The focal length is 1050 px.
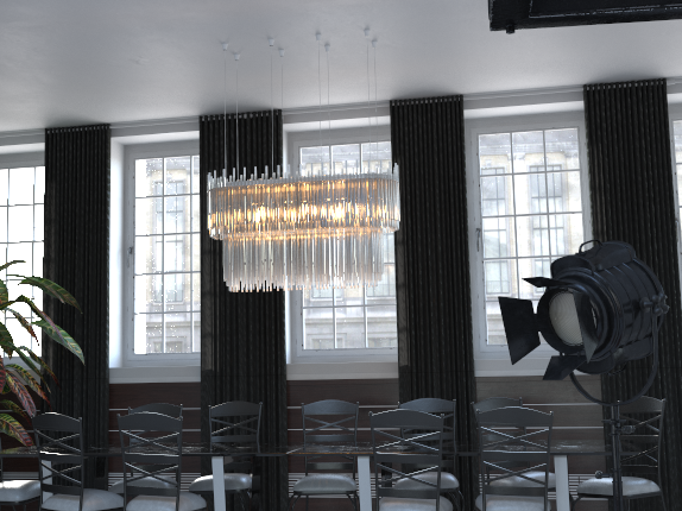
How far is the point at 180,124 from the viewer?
8996mm

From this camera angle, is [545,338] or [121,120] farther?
[121,120]

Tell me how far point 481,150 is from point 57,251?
3.72 m

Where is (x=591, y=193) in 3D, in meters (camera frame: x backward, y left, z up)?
(-8.06, -1.91, 0.48)

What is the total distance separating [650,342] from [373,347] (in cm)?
554

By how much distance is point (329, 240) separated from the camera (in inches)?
271

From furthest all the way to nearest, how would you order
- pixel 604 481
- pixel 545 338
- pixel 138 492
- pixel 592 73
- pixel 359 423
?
pixel 359 423 → pixel 592 73 → pixel 604 481 → pixel 138 492 → pixel 545 338

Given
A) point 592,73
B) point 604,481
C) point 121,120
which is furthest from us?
point 121,120

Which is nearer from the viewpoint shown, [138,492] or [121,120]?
[138,492]

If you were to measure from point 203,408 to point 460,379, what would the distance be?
211 cm

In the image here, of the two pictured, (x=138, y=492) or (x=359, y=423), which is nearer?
(x=138, y=492)

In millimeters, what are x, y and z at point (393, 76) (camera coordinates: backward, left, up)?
(-7783, -393, 1331)

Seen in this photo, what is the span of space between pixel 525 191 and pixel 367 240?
2.49 m

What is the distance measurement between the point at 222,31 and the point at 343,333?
3148 millimetres

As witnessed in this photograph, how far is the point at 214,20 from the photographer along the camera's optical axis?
6.41 metres

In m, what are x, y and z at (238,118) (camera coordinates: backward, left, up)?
(-8.77, 0.86, 1.15)

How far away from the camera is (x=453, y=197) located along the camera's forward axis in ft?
27.3

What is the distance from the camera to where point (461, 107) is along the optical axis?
8.34 metres

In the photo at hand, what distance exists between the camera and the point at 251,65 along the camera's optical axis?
7411 mm

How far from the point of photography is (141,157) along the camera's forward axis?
9400mm

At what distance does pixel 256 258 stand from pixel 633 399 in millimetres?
4039

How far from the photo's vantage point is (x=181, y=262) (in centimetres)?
925

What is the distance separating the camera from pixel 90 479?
880 centimetres
